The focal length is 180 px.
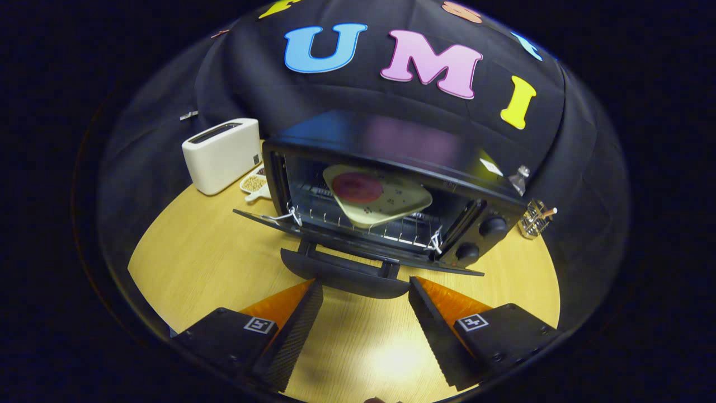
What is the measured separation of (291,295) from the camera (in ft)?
0.362

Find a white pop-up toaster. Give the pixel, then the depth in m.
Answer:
(223, 153), 0.318 m

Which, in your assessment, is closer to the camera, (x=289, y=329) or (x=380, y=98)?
(x=289, y=329)

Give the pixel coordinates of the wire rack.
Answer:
(391, 226)

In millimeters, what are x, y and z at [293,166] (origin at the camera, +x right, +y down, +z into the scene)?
(-94, -65, 228)

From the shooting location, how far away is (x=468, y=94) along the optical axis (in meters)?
0.496

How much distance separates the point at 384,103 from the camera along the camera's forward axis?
587 mm

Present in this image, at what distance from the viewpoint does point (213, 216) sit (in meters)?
0.309

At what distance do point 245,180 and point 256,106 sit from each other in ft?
1.736

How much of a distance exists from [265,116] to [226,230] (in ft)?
2.136

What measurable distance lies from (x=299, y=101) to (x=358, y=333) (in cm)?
84.1

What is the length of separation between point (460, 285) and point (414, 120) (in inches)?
25.98

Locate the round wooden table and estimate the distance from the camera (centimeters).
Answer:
(212, 252), 24.9 centimeters

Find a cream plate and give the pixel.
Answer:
(378, 196)

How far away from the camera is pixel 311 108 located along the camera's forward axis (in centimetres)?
61.7

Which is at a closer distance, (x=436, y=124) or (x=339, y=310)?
(x=339, y=310)

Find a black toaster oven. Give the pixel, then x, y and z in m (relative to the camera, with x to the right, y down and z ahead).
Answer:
(391, 167), at (0.027, -0.045, 0.170)

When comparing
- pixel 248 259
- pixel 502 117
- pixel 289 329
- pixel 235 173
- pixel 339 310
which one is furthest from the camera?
pixel 502 117

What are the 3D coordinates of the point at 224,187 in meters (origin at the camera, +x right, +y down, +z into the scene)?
(-0.357, -0.062, 0.366)

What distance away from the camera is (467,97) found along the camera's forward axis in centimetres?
50.8

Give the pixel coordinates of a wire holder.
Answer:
[537, 218]

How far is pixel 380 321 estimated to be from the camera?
0.207 meters

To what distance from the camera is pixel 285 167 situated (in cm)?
21.2
